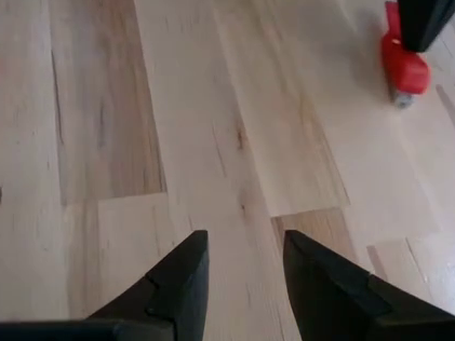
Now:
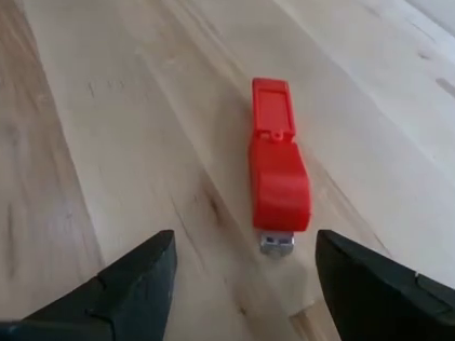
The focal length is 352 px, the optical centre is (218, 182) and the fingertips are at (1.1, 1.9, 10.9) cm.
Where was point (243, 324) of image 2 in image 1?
[242, 214]
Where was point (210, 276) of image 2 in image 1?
[226, 179]
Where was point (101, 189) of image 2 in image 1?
[165, 106]
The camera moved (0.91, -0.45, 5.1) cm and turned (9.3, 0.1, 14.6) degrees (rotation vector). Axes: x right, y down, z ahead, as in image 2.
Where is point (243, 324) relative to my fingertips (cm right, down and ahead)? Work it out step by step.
Same point in image 1: (242, 214)
Lens distortion: small
Without the rotation = (242, 214) rotated by (-9.3, -0.1, -14.6) degrees = (257, 265)
Parallax in y = 265 - 324 = -59 px
Pixels from centre = 265 - 182 = 83 px
Depth = (focal length * move down - pixels from centre * move ahead) / parallax = (352 * (-0.45) - 83 * 5.1) / (-59) = (-158.4 - 423.3) / (-59) = -581.7 / (-59) = 9.9 cm
Right of the camera = (x - centre x) * depth / focal length = (243 - 218) * 9.9 / 352 = 0.7 cm
Down from the camera = (y - centre y) * depth / focal length = (324 - 182) * 9.9 / 352 = 4.0 cm
From the fingertips = (right, down, depth) - fingertips = (0.7, 4.0, 9.9) - (1.1, 1.9, 10.9) = (-0.4, 2.1, -1.0) cm
Between the fingers? maybe
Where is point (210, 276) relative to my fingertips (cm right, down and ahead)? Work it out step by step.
Same point in image 1: (226, 179)
Lens distortion: small
Without the rotation = (226, 179) rotated by (-9.3, -0.1, -14.6) degrees = (232, 234)
Parallax in y = 234 - 276 = -42 px
Pixels from centre = 234 - 182 = 52 px
Depth = (focal length * move down - pixels from centre * move ahead) / parallax = (352 * (-0.45) - 52 * 5.1) / (-42) = (-158.4 - 265.2) / (-42) = -423.6 / (-42) = 10.1 cm
Right of the camera = (x - centre x) * depth / focal length = (210 - 218) * 10.1 / 352 = -0.2 cm
Down from the camera = (y - centre y) * depth / focal length = (276 - 182) * 10.1 / 352 = 2.7 cm
From the fingertips = (right, down, depth) - fingertips = (-0.2, 2.7, 10.1) - (1.1, 1.9, 10.9) = (-1.3, 0.8, -0.8) cm
Between the fingers? yes
